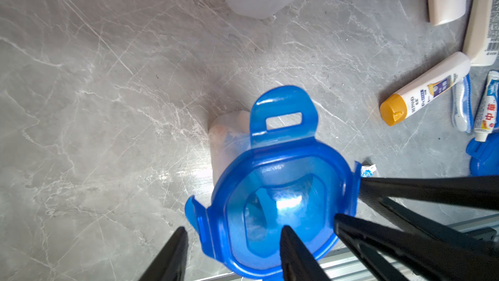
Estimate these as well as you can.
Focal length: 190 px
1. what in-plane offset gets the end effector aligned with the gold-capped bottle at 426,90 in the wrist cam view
right by 25.5 cm / up by 1.9 cm
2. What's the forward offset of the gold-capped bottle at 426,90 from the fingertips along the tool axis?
18.3 cm
